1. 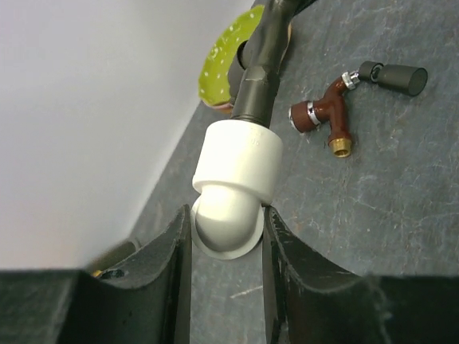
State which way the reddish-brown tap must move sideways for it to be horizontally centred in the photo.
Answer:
Left.
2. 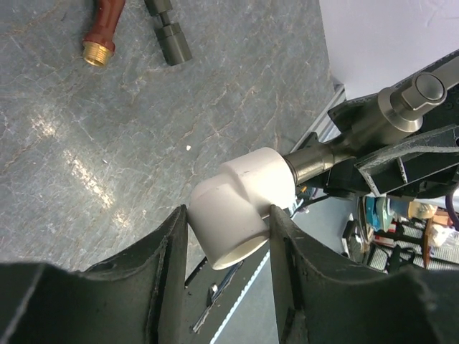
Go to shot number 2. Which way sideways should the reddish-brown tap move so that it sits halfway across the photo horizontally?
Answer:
Right.
